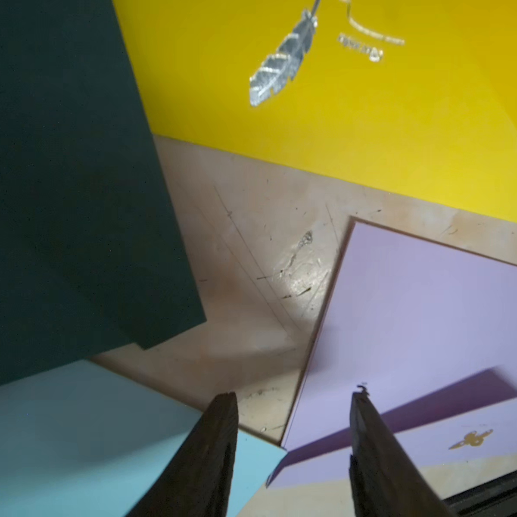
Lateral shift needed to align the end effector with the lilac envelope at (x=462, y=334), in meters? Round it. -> 0.08 meters to the right
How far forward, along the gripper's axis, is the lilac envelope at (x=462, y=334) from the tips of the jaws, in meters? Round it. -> 0.04 meters
